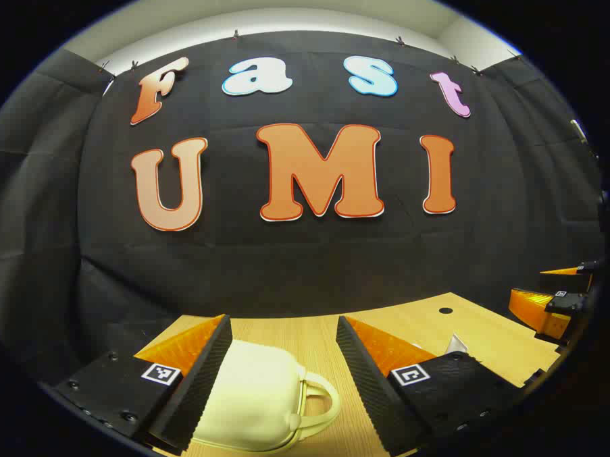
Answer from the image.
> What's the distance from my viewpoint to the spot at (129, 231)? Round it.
57 centimetres
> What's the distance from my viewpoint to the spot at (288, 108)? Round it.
57 centimetres
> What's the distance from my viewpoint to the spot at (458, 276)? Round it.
70 centimetres
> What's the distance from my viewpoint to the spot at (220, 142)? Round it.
57 centimetres
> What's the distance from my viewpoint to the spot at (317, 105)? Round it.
58 centimetres
